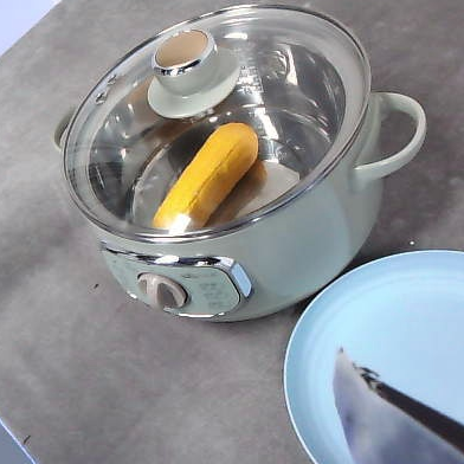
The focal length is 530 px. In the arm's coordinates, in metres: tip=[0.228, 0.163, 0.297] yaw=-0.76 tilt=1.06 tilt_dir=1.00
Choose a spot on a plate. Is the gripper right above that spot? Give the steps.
Plate: at (429, 359)
Going straight down, the gripper lands: below the picture
Error right in the picture ≈ 0.121 m
Error up in the picture ≈ 0.125 m
Picture right, in the arm's axes = (cos(yaw), sin(yaw)) = (cos(-0.76), sin(-0.76)) = (0.725, -0.689)
Picture up, in the arm's axes = (-sin(yaw), cos(yaw)) = (0.689, 0.725)
Move = error right × picture right + error up × picture up = 0.121 × (0.725, -0.689) + 0.125 × (0.689, 0.725) = (0.174, 0.007) m
Goal = tip + move = (0.228, 0.163) + (0.174, 0.007) = (0.402, 0.170) m
Length of the move = √(0.174² + 0.007²) = 0.174 m
Lined up (within 0.02 m)? 0.174 ≥ 0.02, so no
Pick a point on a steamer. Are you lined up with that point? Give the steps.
Steamer: at (322, 244)
Going straight down, the gripper lands: below the picture
Error right in the picture ≈ 0.063 m
Error up in the picture ≈ 0.187 m
Picture right, in the arm's axes = (cos(yaw), sin(yaw)) = (cos(-0.76), sin(-0.76)) = (0.725, -0.689)
Picture up, in the arm's axes = (-sin(yaw), cos(yaw)) = (0.689, 0.725)
Move = error right × picture right + error up × picture up = 0.063 × (0.725, -0.689) + 0.187 × (0.689, 0.725) = (0.175, 0.092) m
Goal = tip + move = (0.228, 0.163) + (0.175, 0.092) = (0.403, 0.255) m
Length of the move = √(0.175² + 0.092²) = 0.198 m
Lined up (within 0.02 m)? 0.198 ≥ 0.02, so no
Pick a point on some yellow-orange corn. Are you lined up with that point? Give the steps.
Yellow-orange corn: at (206, 175)
Going straight down, the gripper lands: below the picture
Error right in the picture ≈ -0.014 m
Error up in the picture ≈ 0.273 m
Picture right, in the arm's axes = (cos(yaw), sin(yaw)) = (cos(-0.76), sin(-0.76)) = (0.725, -0.689)
Picture up, in the arm's axes = (-sin(yaw), cos(yaw)) = (0.689, 0.725)
Move = error right × picture right + error up × picture up = -0.014 × (0.725, -0.689) + 0.273 × (0.689, 0.725) = (0.178, 0.208) m
Goal = tip + move = (0.228, 0.163) + (0.178, 0.208) = (0.406, 0.371) m
Length of the move = √(0.178² + 0.208²) = 0.274 m
Lined up (within 0.02 m)? 0.274 ≥ 0.02, so no
